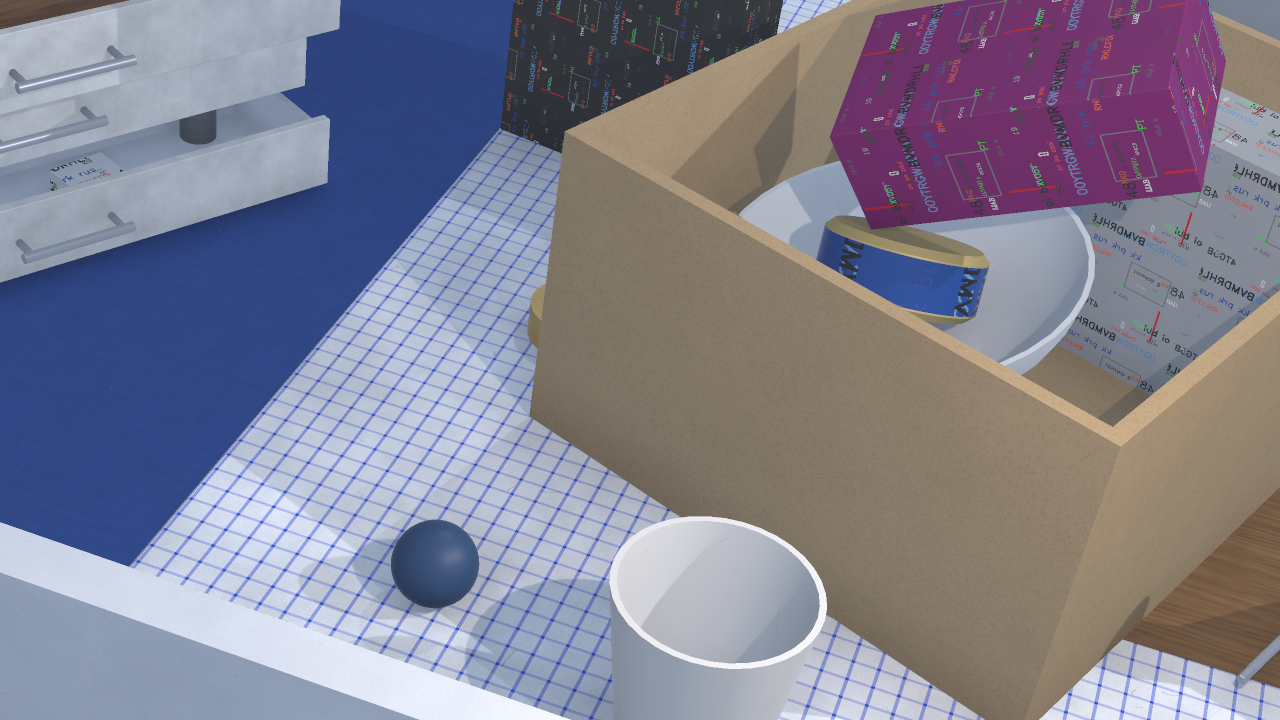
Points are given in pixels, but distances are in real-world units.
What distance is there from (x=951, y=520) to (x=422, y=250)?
1.311 feet

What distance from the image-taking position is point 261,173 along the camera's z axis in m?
2.256

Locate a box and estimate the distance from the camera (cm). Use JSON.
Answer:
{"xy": [1029, 107], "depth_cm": 91.3}

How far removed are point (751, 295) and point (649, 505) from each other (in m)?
0.146

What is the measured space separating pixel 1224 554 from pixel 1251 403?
0.120 metres

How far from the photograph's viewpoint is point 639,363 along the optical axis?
96.0 cm

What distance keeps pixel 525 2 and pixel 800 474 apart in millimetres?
417

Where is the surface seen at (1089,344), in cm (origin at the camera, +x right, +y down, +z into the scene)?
(25.3, -0.9, 112.7)

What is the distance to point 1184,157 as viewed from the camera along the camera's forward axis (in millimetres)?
906

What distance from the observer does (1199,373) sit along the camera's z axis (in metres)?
0.840

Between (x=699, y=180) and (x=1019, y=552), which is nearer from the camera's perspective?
(x=1019, y=552)

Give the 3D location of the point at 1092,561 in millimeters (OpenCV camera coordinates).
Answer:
(190, 85, 843)

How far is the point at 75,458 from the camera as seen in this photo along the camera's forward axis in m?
1.913

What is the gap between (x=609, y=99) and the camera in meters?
1.208

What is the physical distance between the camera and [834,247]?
0.992 metres

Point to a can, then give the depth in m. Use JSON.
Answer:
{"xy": [908, 267], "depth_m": 0.971}

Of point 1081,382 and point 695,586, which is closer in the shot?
point 695,586

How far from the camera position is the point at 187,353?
6.775 feet

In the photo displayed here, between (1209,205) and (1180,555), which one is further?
(1209,205)
